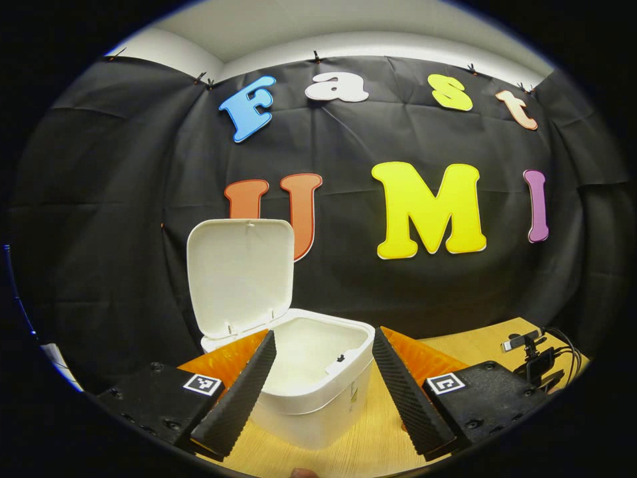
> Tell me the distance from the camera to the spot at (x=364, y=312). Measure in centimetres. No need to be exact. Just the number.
56
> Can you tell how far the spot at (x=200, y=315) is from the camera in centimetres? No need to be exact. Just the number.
22
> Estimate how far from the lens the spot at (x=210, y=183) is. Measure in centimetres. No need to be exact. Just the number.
62
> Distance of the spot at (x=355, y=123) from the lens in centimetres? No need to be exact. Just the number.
57
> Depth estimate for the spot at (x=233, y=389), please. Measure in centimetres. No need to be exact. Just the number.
6
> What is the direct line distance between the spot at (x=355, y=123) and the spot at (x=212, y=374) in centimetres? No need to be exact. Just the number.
71
